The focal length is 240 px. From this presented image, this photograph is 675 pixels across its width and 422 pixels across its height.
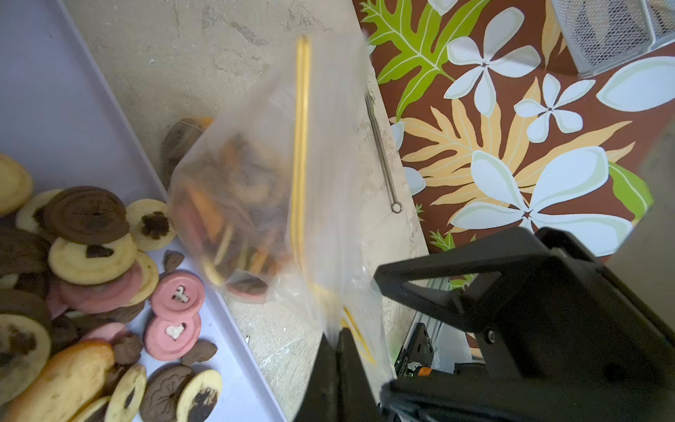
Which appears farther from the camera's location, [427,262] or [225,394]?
[225,394]

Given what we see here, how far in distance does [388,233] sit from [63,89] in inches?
15.05

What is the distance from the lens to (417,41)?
468 millimetres

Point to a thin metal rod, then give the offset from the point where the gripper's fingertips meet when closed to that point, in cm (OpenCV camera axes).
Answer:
(381, 146), offset (8.2, -15.4, 32.8)

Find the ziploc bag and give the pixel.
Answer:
[256,183]

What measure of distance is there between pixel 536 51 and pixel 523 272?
44.4 centimetres

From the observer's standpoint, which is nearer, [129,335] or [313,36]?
[129,335]

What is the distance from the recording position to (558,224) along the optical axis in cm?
43.7

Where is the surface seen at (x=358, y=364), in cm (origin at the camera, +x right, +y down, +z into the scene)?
(0.7, 4.6, 7.4)

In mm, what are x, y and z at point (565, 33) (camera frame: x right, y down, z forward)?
(307, -220, 316)

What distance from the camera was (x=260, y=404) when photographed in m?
0.192

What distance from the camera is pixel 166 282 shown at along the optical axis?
0.151 meters

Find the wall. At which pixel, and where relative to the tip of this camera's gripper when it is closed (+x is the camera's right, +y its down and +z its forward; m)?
[512, 146], offset (0.327, -0.158, 0.343)

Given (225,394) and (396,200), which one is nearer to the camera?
(225,394)

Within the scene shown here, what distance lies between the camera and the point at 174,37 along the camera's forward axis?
189 mm

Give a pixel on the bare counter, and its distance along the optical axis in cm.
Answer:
[219,55], 21.7 cm

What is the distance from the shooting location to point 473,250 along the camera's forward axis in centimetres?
11.3

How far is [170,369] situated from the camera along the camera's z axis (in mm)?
148

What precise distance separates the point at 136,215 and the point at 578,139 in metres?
0.582

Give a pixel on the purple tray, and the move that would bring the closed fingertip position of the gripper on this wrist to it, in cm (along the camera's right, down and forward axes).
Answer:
(55, 91), offset (-15.7, -11.2, 3.7)

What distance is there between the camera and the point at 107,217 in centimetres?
12.0

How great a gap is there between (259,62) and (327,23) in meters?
0.183
